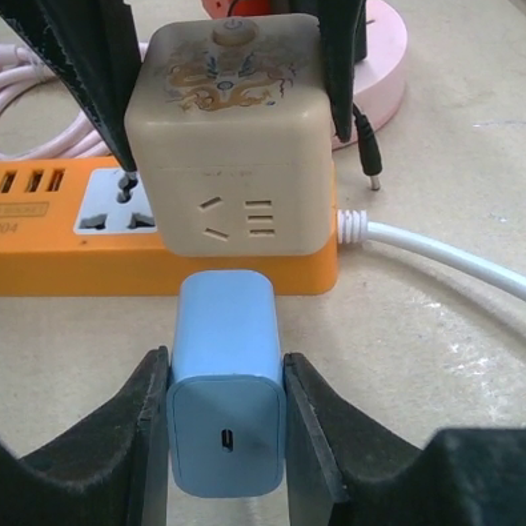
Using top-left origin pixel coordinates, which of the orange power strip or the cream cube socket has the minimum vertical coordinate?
The cream cube socket.
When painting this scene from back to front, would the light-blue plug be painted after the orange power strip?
Yes.
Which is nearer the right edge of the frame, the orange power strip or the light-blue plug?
The light-blue plug.
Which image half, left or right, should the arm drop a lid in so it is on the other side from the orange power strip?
Right.
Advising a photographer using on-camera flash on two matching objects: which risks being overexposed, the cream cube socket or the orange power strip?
The cream cube socket.
